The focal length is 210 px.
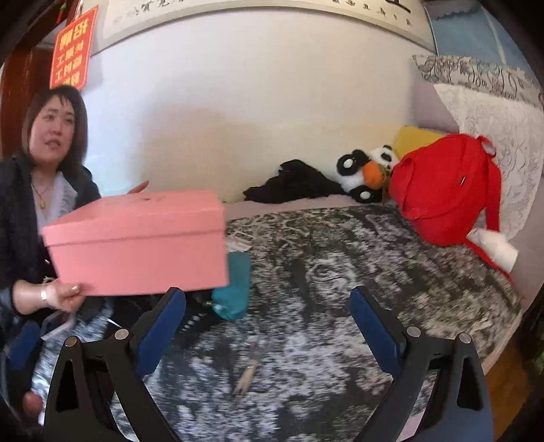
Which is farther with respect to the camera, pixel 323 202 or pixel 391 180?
pixel 323 202

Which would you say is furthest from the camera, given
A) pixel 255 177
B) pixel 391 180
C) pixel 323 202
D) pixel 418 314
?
pixel 255 177

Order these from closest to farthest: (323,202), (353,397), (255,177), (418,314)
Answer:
(353,397)
(418,314)
(323,202)
(255,177)

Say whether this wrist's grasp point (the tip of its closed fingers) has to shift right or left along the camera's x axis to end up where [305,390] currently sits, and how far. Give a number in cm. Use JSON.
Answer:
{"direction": "right", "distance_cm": 5.1}

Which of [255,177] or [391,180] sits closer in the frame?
[391,180]

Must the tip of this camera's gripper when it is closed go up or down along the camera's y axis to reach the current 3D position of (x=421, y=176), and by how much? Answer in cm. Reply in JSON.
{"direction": "up", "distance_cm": 20.0}

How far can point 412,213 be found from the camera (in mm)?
499

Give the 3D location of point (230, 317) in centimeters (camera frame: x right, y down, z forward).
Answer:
(-6.1, 14.5, 32.5)

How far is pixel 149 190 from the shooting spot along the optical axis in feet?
2.52

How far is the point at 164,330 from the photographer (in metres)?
0.08

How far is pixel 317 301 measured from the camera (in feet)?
1.17

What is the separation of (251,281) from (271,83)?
67.4 cm

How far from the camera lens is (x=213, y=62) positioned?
1.806ft

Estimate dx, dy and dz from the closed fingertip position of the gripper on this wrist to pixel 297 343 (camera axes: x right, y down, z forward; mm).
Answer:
(47, 139, 157)

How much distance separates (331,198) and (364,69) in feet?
1.93

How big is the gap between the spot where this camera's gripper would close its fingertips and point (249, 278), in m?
0.27

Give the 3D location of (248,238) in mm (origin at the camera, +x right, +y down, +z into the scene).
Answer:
(-49, 21, 540)

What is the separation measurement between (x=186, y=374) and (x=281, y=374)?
5.64 inches

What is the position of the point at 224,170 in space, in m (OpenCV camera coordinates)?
(-0.163, -0.234, 0.771)

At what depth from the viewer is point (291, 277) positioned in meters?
0.41

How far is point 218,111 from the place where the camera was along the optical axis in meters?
0.65

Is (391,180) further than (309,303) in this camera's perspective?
Yes

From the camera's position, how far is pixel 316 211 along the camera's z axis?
636mm

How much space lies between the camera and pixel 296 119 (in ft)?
2.30

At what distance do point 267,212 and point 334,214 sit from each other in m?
0.21

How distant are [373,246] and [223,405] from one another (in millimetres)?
468

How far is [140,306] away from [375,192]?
79.2 centimetres
